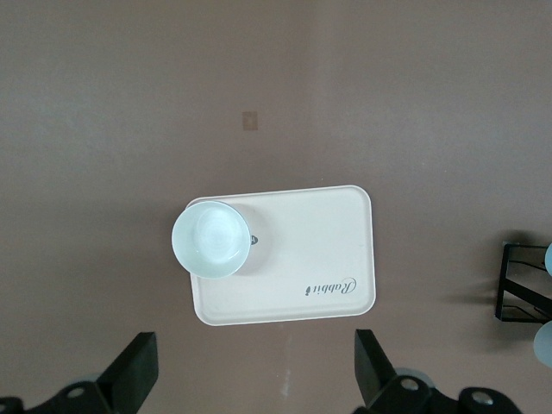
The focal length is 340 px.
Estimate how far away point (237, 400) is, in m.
0.595
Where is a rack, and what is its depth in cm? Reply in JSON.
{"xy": [517, 285], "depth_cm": 51.7}
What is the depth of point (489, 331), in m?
0.570
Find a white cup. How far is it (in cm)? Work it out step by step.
Position in the image: (207, 240)
Edges: (172, 240), (250, 240)
Size in the image = 250 − 172 = 78 px
Actual size ≈ 11.8 cm
Depth = focal length × actual size ÷ size in the image = 340 × 11.8 ÷ 78 = 51.4 cm
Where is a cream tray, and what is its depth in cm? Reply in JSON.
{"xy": [303, 250], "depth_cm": 55.9}
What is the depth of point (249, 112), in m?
0.535
